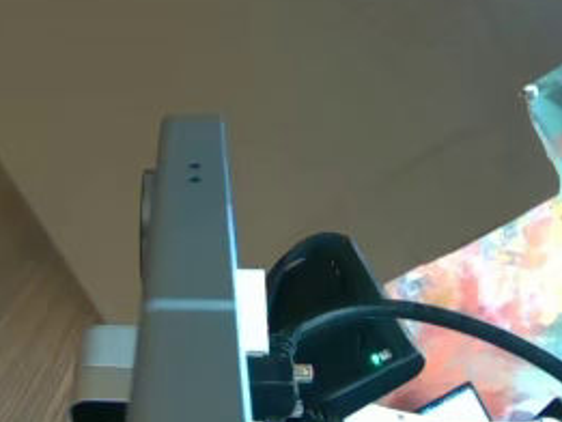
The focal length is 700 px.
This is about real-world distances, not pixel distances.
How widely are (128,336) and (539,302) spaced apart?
2.509 metres

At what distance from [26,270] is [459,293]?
189.8 centimetres

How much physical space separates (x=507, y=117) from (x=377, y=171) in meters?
0.175

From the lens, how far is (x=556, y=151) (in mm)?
2383

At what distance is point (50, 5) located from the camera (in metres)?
0.883

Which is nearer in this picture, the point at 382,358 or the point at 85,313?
the point at 382,358

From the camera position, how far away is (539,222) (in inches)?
95.96

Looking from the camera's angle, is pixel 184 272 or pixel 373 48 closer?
pixel 184 272

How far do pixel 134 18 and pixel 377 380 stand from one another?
722 millimetres

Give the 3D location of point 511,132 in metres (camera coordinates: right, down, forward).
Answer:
(0.293, -0.100, 0.954)

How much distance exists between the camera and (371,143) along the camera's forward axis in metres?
0.946

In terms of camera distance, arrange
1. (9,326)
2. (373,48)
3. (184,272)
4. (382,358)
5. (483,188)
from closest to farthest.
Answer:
(184,272)
(382,358)
(9,326)
(373,48)
(483,188)

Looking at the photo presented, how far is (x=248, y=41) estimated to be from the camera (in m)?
0.903

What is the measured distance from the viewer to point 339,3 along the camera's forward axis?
893mm

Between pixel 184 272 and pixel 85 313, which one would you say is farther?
pixel 85 313

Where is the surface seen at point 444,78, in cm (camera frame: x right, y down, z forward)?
(20.3, -16.7, 92.6)

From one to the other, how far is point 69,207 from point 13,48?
227 mm

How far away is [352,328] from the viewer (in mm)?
272

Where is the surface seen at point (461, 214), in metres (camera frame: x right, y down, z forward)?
(0.239, 0.006, 0.983)

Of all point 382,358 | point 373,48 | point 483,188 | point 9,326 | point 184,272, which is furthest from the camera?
point 483,188

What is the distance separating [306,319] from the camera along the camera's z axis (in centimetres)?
27.3

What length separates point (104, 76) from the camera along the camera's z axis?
0.909 m

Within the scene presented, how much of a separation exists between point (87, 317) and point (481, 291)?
1.809 metres
